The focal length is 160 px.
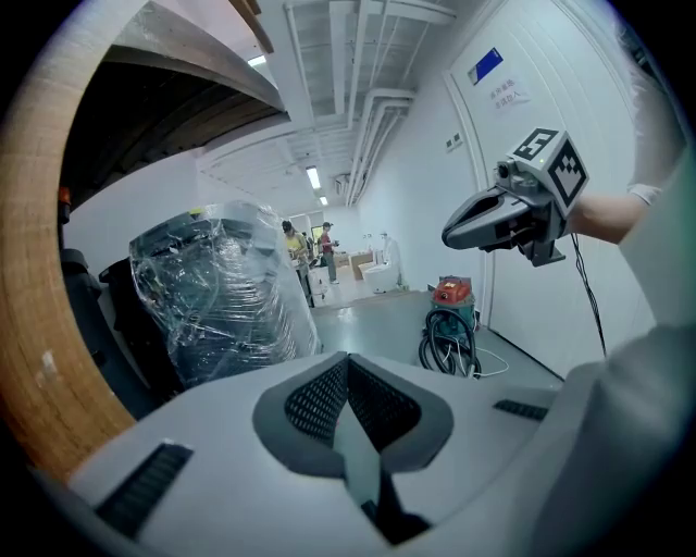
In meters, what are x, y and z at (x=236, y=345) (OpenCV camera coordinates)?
(-0.370, 0.238, 0.464)

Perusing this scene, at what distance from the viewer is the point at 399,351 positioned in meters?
1.109

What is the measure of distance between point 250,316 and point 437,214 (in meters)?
1.812

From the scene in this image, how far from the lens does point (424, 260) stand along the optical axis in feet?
6.740

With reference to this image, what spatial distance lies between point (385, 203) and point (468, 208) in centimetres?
323.5

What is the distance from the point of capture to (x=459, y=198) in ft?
3.768

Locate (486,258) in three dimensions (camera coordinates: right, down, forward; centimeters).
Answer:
(102.6, -11.8, 99.4)

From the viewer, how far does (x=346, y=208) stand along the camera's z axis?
497.9cm

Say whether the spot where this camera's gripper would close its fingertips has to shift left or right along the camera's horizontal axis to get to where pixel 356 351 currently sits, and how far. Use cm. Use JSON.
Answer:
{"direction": "right", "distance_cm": 6.2}

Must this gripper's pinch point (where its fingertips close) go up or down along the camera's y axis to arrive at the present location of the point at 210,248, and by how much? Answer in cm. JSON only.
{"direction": "up", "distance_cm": 12.6}

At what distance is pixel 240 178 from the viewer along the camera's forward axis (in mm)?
2893

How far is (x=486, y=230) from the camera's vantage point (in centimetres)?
14.2

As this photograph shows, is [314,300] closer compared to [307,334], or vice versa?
[307,334]

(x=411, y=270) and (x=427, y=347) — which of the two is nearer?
(x=427, y=347)

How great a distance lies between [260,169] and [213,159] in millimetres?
1153

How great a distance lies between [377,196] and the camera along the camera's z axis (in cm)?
348.9

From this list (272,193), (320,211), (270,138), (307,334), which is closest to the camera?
(307,334)

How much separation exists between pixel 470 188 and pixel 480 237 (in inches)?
51.39

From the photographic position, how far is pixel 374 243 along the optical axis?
4278 mm

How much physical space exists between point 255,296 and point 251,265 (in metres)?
0.099

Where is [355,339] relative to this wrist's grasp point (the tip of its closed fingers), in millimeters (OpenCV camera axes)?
(60, 512, 1244)

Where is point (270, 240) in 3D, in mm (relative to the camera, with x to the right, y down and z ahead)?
(-283, -123, 566)

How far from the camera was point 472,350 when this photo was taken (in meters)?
0.798

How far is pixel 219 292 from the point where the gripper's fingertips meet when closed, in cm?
48.9

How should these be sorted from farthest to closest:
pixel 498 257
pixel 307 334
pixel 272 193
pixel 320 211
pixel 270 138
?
pixel 320 211 > pixel 272 193 > pixel 270 138 > pixel 498 257 > pixel 307 334

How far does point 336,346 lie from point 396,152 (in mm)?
2623

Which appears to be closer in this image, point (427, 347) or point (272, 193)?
point (427, 347)
